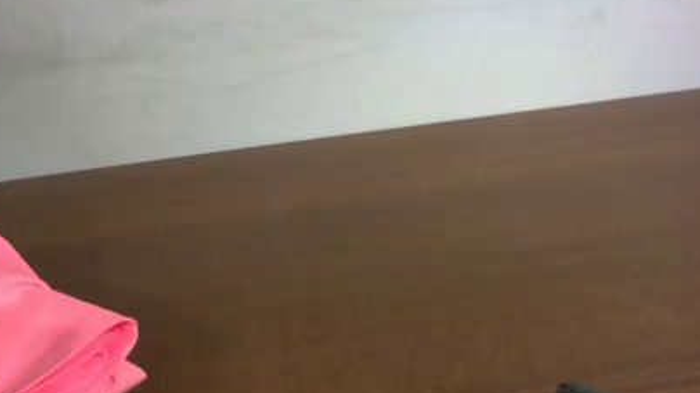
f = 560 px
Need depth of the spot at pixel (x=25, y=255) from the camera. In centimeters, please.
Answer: 44.7 cm
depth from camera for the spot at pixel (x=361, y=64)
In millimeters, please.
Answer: 606 mm
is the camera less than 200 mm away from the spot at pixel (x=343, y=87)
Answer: no
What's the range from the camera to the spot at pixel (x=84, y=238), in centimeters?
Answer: 46.7 cm
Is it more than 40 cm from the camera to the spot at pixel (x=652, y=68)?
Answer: yes
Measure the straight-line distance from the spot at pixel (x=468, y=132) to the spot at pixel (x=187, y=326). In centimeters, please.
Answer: 38.3 cm
